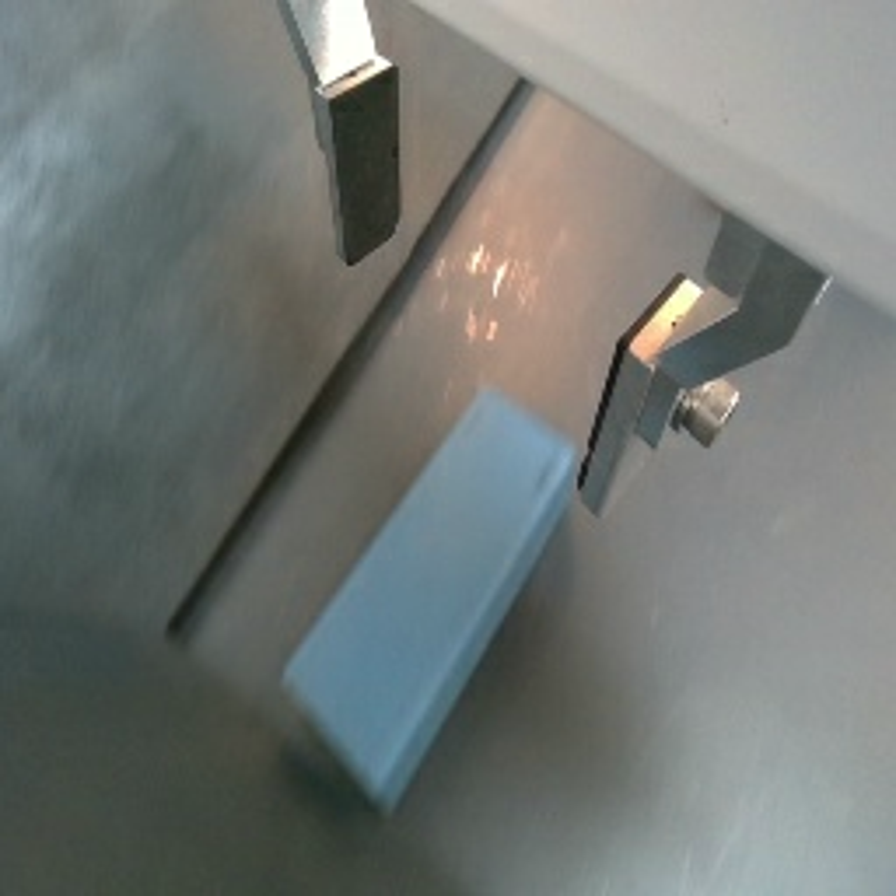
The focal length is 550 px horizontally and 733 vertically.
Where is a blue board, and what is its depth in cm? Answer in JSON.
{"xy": [393, 652], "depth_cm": 16.1}
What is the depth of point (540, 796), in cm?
16.4
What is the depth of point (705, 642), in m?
0.179
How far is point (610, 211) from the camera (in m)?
0.274
